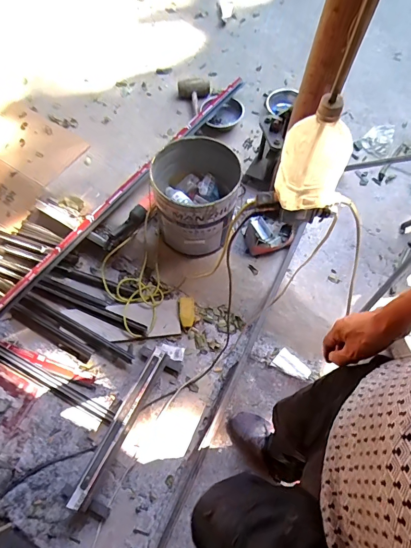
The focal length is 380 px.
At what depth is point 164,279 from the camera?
4.512 ft

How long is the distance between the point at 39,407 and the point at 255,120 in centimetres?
138.1

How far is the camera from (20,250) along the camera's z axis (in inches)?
54.32

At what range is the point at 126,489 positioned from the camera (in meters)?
1.142

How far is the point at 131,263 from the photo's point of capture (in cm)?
139.1

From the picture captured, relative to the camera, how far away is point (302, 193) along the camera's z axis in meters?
0.602

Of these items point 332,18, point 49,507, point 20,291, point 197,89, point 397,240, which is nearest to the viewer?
point 332,18

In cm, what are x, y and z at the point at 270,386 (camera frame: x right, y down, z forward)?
(21.8, 37.7, 125.8)

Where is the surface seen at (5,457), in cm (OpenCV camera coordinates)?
(-61.2, 56.1, 114.5)

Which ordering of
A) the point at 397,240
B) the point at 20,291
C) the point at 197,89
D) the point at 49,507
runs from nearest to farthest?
1. the point at 49,507
2. the point at 20,291
3. the point at 397,240
4. the point at 197,89

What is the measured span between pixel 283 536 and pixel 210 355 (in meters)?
0.819

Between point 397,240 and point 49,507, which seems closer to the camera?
point 49,507

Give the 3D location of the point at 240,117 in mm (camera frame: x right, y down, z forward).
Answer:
(149, -667, 1601)

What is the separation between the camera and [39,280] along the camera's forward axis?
4.443ft

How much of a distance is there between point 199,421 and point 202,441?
8.2cm

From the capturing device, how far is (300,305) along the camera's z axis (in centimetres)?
131.9

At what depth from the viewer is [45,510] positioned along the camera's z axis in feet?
3.652

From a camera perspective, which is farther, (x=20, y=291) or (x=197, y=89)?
(x=197, y=89)

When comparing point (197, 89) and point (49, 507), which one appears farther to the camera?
point (197, 89)

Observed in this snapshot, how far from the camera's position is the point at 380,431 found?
314 millimetres

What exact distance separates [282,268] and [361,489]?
3.609 ft

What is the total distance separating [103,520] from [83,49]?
74.96 inches

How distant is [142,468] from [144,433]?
0.101 m
